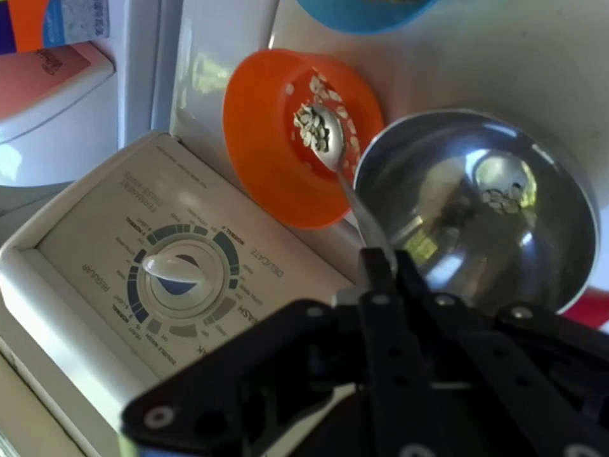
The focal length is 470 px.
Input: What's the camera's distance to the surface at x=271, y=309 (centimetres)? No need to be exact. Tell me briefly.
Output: The distance from the camera to the surface at x=271, y=309 is 35 centimetres.
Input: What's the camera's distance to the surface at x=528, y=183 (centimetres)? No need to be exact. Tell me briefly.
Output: The distance from the camera to the surface at x=528, y=183 is 24 centimetres.
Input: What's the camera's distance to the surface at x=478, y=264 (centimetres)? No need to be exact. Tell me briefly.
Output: The distance from the camera to the surface at x=478, y=264 is 25 centimetres.
